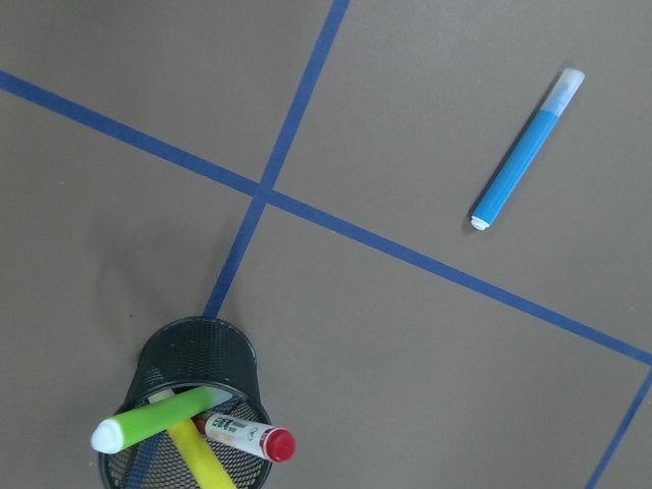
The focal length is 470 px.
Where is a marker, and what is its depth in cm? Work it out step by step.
Location: (572, 78)
Opposite edges: (476, 228), (577, 69)
Size in pixels = sqrt((577 - 476)^2 + (228 - 69)^2) = 188 px
Physical size: about 13.8 cm
Depth = focal length * physical size / size in pixels = 470 * 13.8 / 188 = 34.5 cm
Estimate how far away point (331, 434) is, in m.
0.379
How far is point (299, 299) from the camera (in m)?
0.347
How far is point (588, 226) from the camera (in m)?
0.385
